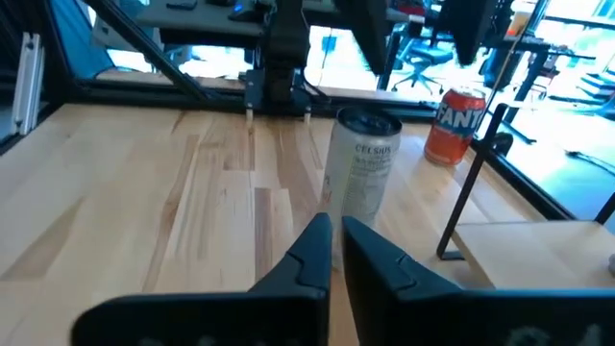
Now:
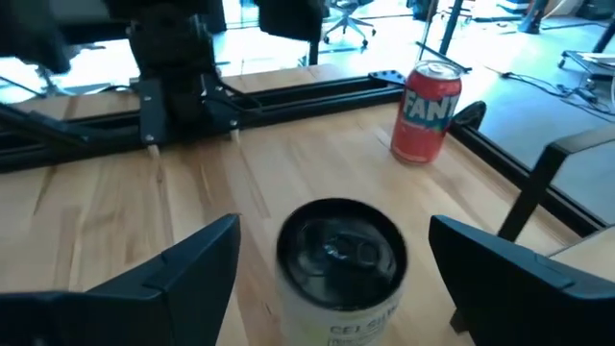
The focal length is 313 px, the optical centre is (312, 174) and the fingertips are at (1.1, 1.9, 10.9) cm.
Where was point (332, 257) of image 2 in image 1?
[363, 121]
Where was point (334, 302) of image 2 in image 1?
[361, 131]
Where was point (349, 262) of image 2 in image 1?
[371, 124]
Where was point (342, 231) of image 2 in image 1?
[370, 117]
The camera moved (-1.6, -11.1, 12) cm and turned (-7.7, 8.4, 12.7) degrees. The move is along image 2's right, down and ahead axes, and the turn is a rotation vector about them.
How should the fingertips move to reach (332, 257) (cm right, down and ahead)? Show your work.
Match in image 1: (363, 121)
Lens distortion: small
Without the rotation = (363, 121) rotated by (7.7, -8.4, -12.7) degrees = (300, 72)
Shift in y = 72 − 257 = -185 px
Pixels from centre = 72 − 174 = -102 px
Depth = (focal length × move down − pixels from centre × move ahead) / shift = (313 × (-11.1) − (-102) × 12) / (-185) = (-3474.3 − (-1224)) / (-185) = -2250.3 / (-185) = 12.2 cm
Right of the camera = (x − centre x) × depth / focal length = (332 − 312) × 12.2 / 313 = 0.8 cm
Down from the camera = (y − centre y) × depth / focal length = (257 − 174) × 12.2 / 313 = 3.2 cm
From the fingertips = (right, down, depth) − fingertips = (0.8, 3.2, 12.2) − (1.1, 1.9, 10.9) = (-0.3, 1.3, 1.3) cm
Is that point where the fingertips would close? maybe
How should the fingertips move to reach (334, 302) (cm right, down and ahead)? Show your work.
Match in image 1: (361, 131)
Lens distortion: small
Without the rotation = (361, 131) rotated by (7.7, -8.4, -12.7) degrees = (300, 83)
Shift in y = 83 − 302 = -219 px
Pixels from centre = 83 − 174 = -91 px
Depth = (focal length × move down − pixels from centre × move ahead) / shift = (313 × (-11.1) − (-91) × 12) / (-219) = (-3474.3 − (-1092)) / (-219) = -2382.3 / (-219) = 10.9 cm
Right of the camera = (x − centre x) × depth / focal length = (334 − 312) × 10.9 / 313 = 0.8 cm
Down from the camera = (y − centre y) × depth / focal length = (302 − 174) × 10.9 / 313 = 4.5 cm
From the fingertips = (right, down, depth) − fingertips = (0.8, 4.5, 10.9) − (1.1, 1.9, 10.9) = (-0.3, 2.6, 0.0) cm
Is that point where the fingertips would close? no
